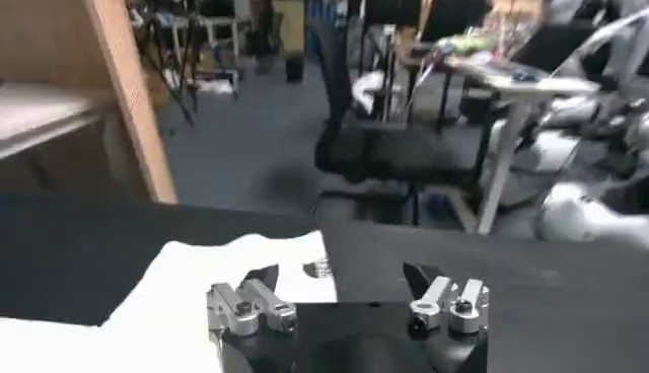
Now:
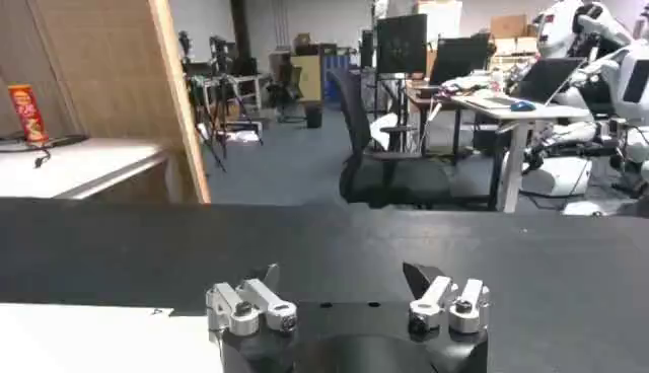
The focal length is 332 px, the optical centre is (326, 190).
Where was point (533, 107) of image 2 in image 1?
[536, 80]
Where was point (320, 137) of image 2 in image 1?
[300, 93]
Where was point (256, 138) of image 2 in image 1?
[230, 90]
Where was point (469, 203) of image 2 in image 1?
[453, 176]
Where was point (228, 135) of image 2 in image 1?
[199, 85]
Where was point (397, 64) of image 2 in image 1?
[387, 16]
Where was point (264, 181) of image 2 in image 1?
[236, 140]
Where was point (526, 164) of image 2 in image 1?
[519, 141]
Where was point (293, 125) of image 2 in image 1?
[271, 77]
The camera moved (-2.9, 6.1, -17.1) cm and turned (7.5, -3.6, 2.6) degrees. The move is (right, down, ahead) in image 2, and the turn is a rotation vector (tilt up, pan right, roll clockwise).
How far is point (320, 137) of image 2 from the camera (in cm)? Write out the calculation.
Match in image 1: (300, 93)
Lens distortion: small
With the camera's turn undone = (300, 93) rotated by (-7.5, 3.6, -2.6) degrees = (318, 140)
Disparity in y = 140 − 137 = 3 px, too small to triangulate
Estimated depth ≈ 483.7 cm
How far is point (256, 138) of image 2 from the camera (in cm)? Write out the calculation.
Match in image 1: (230, 90)
Lens distortion: small
With the camera's turn undone = (230, 90) rotated by (-7.5, 3.6, -2.6) degrees = (251, 141)
Disparity in x = 251 − 256 = -5 px, too small to triangulate
Estimated depth ≈ 469.7 cm
